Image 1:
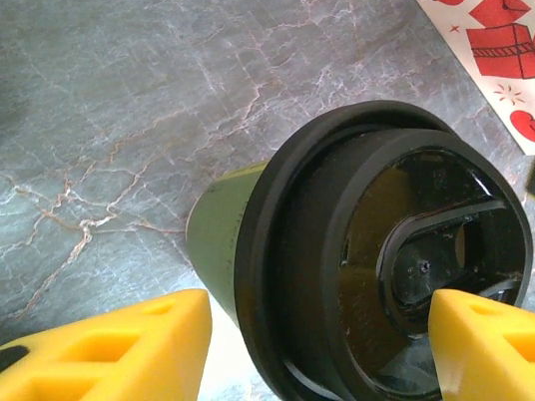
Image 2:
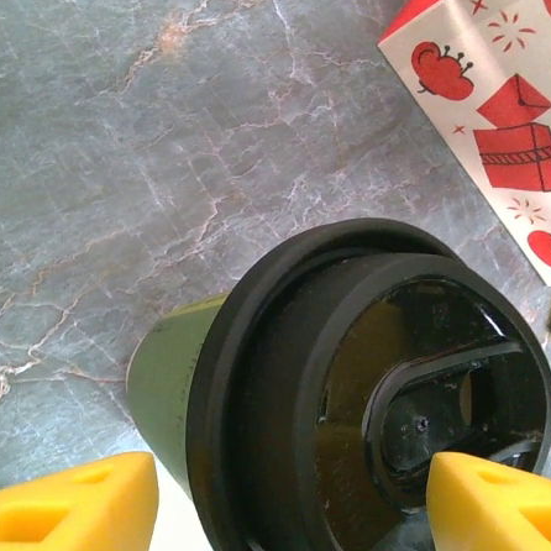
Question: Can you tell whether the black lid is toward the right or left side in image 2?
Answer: Right

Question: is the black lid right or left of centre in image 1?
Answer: Right

